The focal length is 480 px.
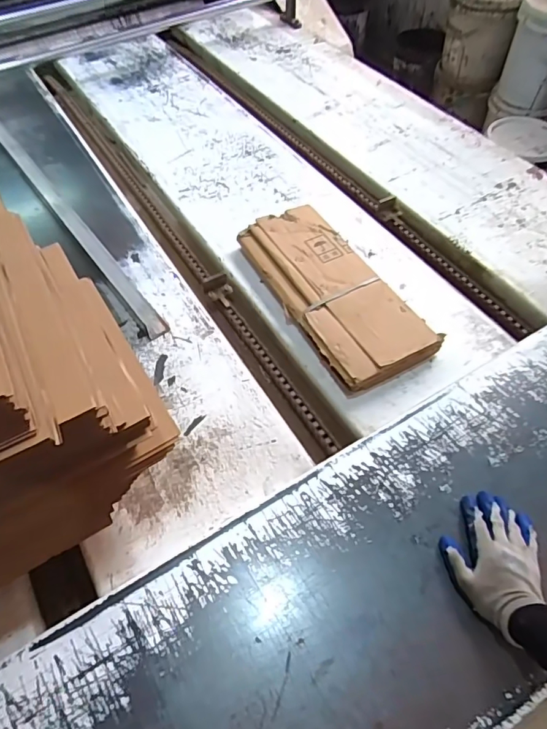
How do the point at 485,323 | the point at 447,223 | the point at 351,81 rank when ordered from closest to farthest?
1. the point at 485,323
2. the point at 447,223
3. the point at 351,81

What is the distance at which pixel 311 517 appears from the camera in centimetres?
66.3

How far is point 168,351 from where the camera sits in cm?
87.1

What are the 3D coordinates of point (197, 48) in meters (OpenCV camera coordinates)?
(-0.224, -0.937, 1.417)

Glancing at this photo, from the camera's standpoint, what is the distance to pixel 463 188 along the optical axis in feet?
3.455

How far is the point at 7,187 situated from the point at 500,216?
110.9 cm

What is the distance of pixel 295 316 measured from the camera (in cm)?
87.9

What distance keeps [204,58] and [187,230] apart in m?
0.683

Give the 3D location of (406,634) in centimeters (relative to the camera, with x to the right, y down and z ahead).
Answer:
(16.2, 32.8, 58.0)

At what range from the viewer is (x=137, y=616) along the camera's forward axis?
587 millimetres

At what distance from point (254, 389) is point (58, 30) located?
4.671 feet

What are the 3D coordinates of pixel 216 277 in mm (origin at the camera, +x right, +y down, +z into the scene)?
(-114, -176, 962)

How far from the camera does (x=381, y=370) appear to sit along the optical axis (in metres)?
0.804

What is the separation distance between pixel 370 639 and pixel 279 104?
123.5 cm

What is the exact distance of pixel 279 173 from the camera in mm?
1128

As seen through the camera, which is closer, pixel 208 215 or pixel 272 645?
pixel 272 645

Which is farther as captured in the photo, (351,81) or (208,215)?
(351,81)

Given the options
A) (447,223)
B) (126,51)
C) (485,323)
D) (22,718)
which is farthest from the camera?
(126,51)

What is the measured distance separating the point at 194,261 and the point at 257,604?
2.213ft

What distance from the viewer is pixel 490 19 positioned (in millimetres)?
1428

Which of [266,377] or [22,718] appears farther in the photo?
[266,377]

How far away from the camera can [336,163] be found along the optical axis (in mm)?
1128

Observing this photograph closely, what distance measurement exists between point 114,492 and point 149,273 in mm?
484
